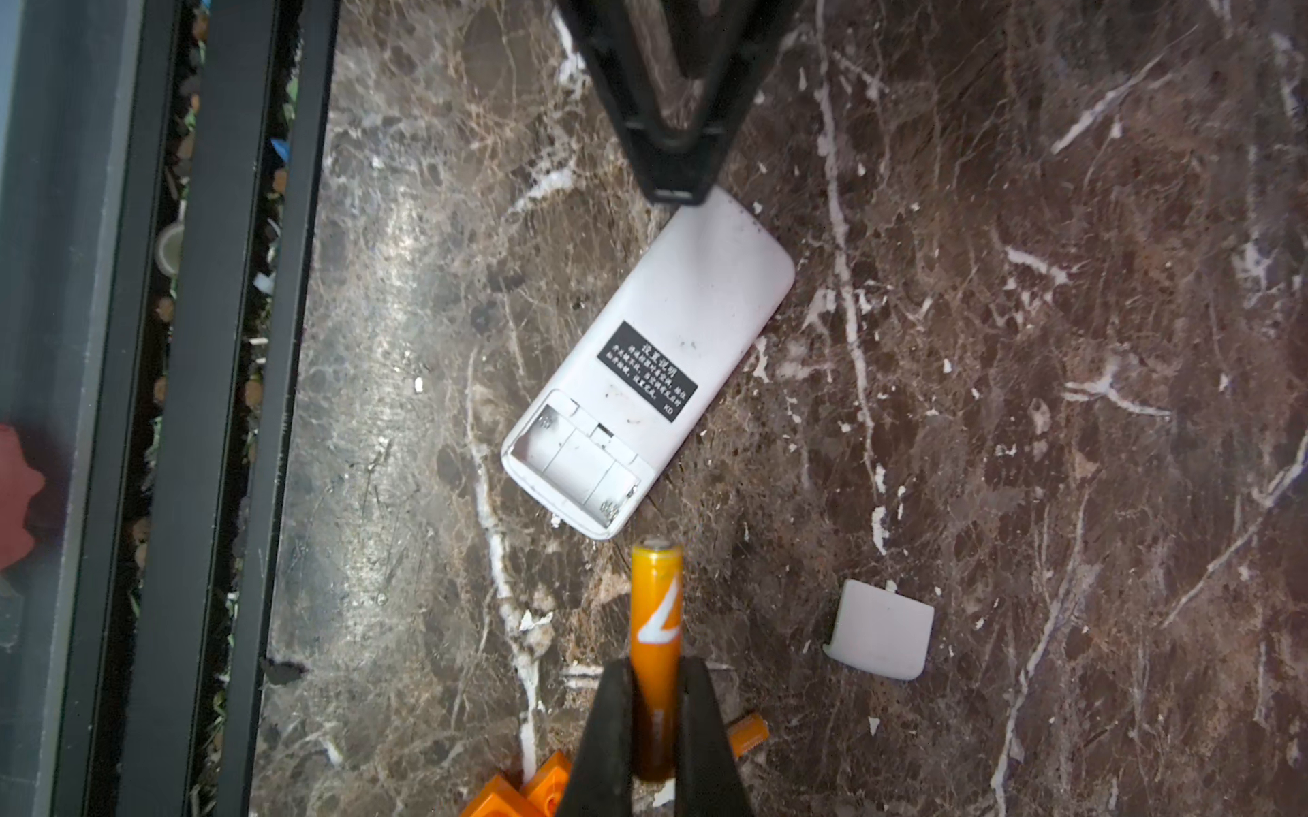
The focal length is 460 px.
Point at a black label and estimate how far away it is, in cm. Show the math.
Pixel: (629, 355)
Edge pixels: (611, 338), (684, 404)
Size in the image = sqrt((684 - 611)^2 + (404 - 338)^2) = 98 px
True size ≈ 3.7 cm
Depth = focal length * true size / size in the image = 460 * 3.7 / 98 = 17.4 cm
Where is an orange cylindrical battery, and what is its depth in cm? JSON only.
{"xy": [656, 557], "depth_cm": 8.8}
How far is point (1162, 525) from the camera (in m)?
0.245
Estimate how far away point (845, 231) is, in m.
0.208
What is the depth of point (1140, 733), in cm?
24.4
